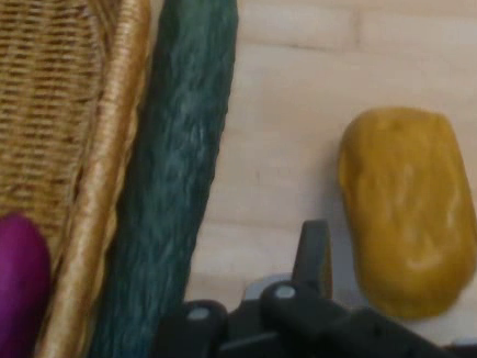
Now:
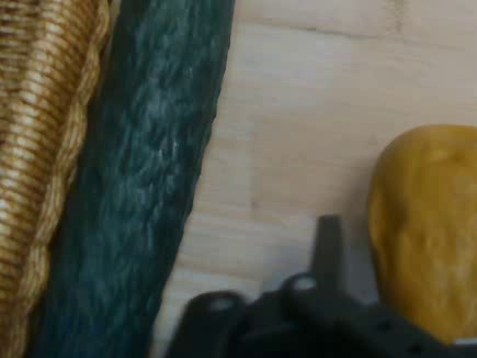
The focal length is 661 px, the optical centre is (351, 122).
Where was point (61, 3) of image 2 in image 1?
[128, 35]
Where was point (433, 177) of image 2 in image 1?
[380, 141]
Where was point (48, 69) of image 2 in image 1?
[121, 79]
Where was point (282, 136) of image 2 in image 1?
[275, 124]
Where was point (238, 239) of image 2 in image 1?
[247, 198]
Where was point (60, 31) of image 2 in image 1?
[127, 53]
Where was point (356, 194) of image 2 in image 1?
[331, 162]
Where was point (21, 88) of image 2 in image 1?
[104, 91]
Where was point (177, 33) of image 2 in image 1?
[199, 52]
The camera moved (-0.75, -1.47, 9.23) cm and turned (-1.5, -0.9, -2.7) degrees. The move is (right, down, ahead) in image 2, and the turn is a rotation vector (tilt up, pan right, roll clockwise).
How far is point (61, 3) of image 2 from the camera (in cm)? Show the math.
Same point in image 1: (128, 35)
Lens distortion: small
Without the rotation = (128, 35) rotated by (1.5, 0.9, 2.7) degrees = (143, 8)
Parallax in x = 143 - 61 = 82 px
Pixels from centre = 143 - 351 = -208 px
Depth = (focal length * move right - pixels from centre * move ahead) / parallax = (661 * (-0.75) - (-208) * 9.23) / 82 = (-495.75 - (-1919.84)) / 82 = 1424.09 / 82 = 17.4 cm
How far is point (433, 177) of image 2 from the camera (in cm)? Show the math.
Same point in image 1: (380, 141)
Lens distortion: small
Without the rotation = (380, 141) rotated by (1.5, 0.9, 2.7) degrees = (390, 125)
Parallax in y = 125 - 177 = -52 px
Pixels from centre = 125 - 122 = 3 px
Depth = (focal length * move down - pixels from centre * move ahead) / parallax = (661 * (-1.47) - 3 * 9.23) / (-52) = (-971.67 - 27.69) / (-52) = -999.36 / (-52) = 19.2 cm
